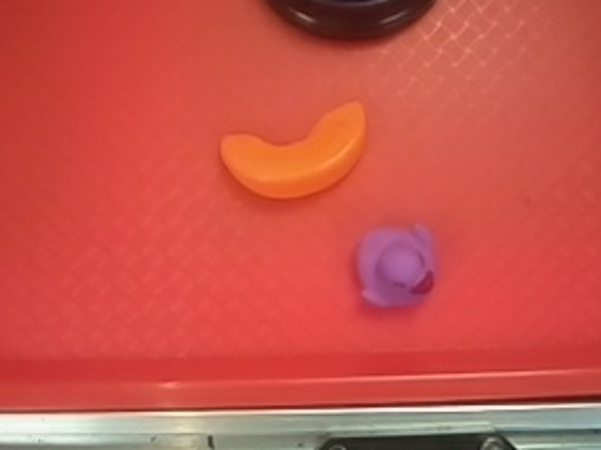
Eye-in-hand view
the surface at [510, 77]–the surface at [153, 336] distance: 18 centimeters
the surface at [510, 77] depth: 29 centimeters
viewer distance to the surface at [153, 336]: 29 centimeters
lens-to-surface at [213, 39] distance: 30 centimeters
the surface at [563, 139] distance from viewpoint: 29 centimeters
